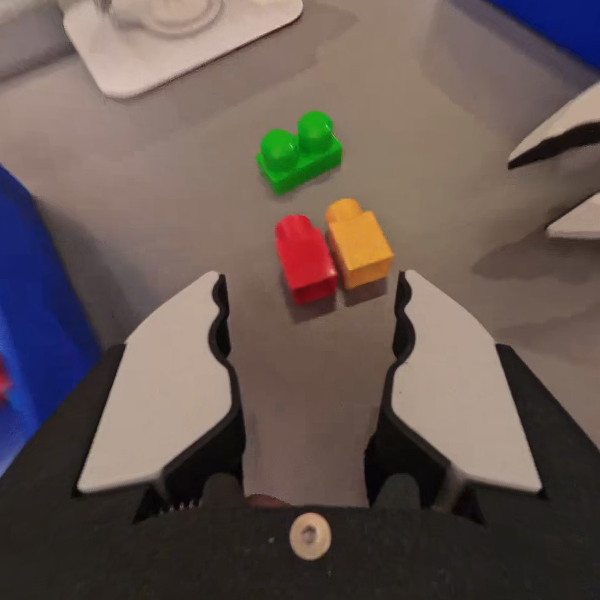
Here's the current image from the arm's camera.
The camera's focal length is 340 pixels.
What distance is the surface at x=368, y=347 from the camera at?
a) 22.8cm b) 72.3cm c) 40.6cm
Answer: a) 22.8cm
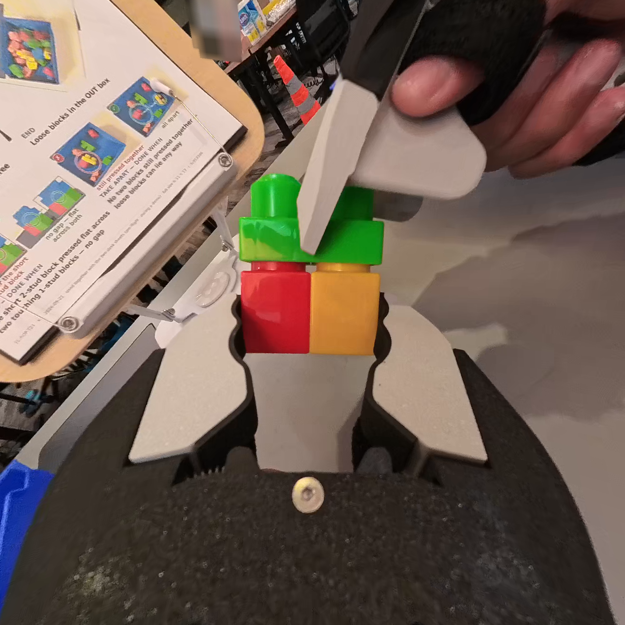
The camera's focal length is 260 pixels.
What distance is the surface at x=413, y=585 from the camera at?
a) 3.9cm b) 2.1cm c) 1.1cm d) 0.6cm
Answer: a) 3.9cm
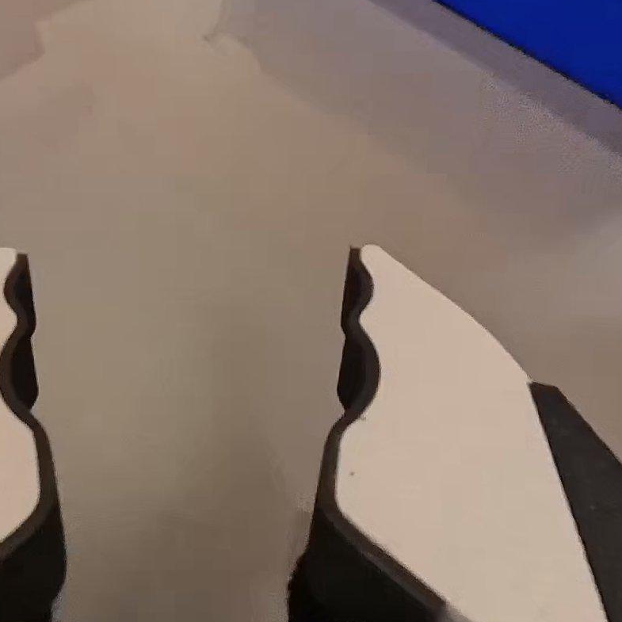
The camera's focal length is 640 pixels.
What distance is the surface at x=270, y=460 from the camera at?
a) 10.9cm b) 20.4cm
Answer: b) 20.4cm
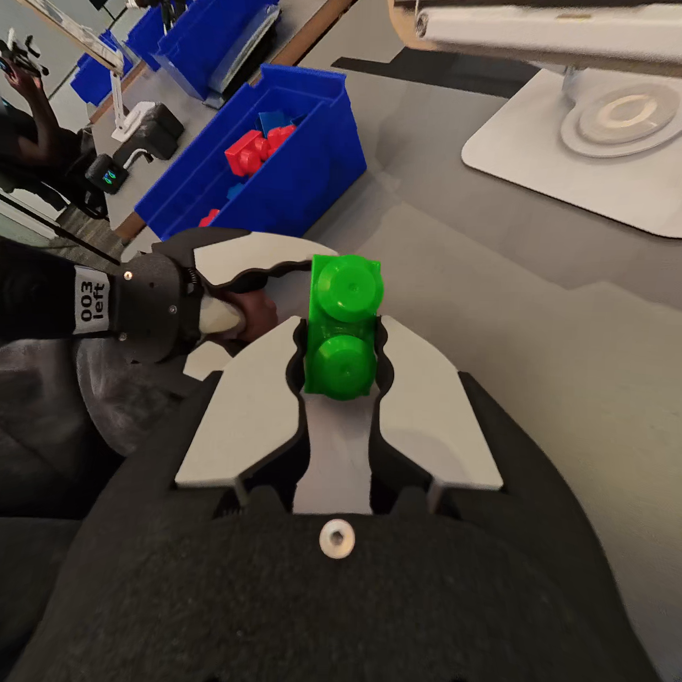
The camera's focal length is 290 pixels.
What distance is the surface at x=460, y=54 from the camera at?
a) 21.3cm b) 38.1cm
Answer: b) 38.1cm
